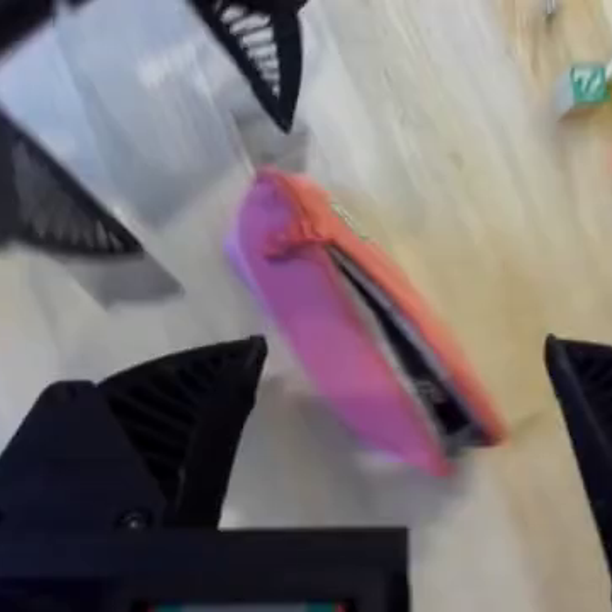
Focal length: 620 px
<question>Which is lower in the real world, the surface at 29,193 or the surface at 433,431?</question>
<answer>the surface at 433,431</answer>
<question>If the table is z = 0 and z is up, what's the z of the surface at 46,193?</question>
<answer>approx. 16 centimeters</answer>
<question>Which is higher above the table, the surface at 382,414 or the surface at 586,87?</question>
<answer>the surface at 382,414</answer>
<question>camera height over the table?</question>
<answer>approx. 44 centimeters</answer>
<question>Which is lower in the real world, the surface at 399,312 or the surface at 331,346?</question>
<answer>the surface at 331,346</answer>
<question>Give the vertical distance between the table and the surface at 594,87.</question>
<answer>approx. 3 centimeters</answer>
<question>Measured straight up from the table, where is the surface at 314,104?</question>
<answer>approx. 0 centimeters</answer>
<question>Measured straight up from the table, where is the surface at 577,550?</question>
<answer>approx. 0 centimeters</answer>
